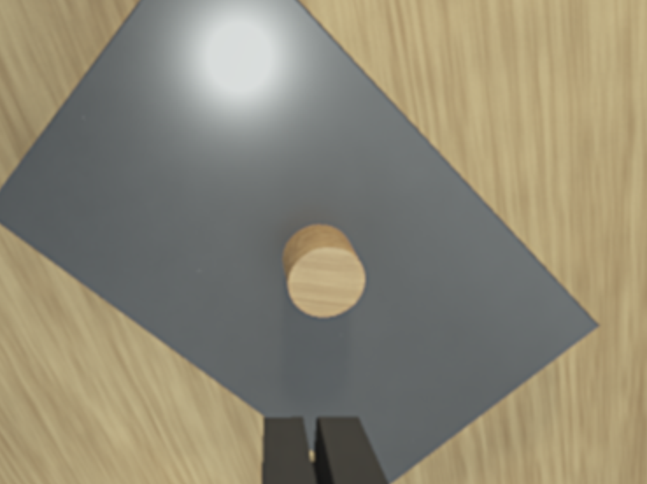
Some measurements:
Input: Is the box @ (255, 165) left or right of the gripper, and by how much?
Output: My estimate is 0.002 m to the left.
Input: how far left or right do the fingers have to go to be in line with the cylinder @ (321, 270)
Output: My estimate is 0.019 m to the right.
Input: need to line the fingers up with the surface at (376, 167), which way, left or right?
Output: Easy: right.
